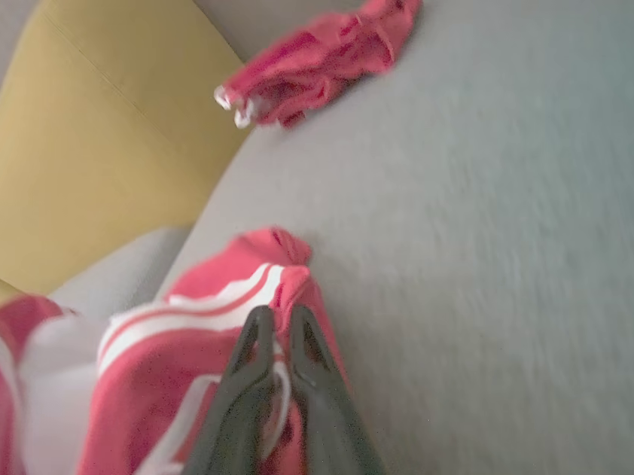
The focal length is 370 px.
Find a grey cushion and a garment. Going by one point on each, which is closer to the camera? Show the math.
Grey cushion: at (516, 190), depth: about 13.9 cm
Garment: at (349, 44), depth: about 28.9 cm
Depths: 13.9 < 28.9
Closer to the camera: grey cushion
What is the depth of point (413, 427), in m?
0.112
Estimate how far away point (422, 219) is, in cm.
16.3
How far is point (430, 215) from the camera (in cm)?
16.1
